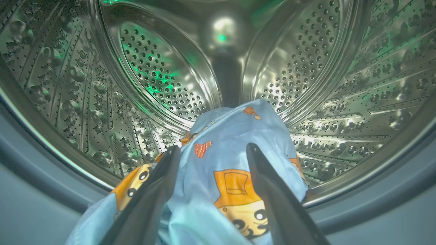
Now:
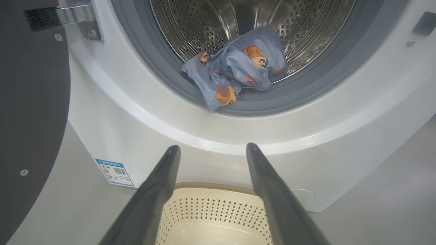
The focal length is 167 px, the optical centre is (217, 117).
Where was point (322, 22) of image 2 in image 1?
[331, 73]
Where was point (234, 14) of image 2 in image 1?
[210, 67]
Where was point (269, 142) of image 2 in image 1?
out of view
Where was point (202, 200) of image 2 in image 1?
out of view
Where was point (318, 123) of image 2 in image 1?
out of view
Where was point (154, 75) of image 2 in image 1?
out of view
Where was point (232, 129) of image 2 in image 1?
out of view
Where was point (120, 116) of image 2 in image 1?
out of view
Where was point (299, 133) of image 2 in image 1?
out of view
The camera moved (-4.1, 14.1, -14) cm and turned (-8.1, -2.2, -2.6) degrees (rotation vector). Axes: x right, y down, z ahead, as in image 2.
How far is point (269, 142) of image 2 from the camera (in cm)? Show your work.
Same point in image 1: out of view, so can't triangulate
Estimated depth ≈ 29.1 cm
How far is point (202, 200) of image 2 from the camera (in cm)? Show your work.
Same point in image 1: out of view, so can't triangulate
Estimated depth ≈ 35.2 cm
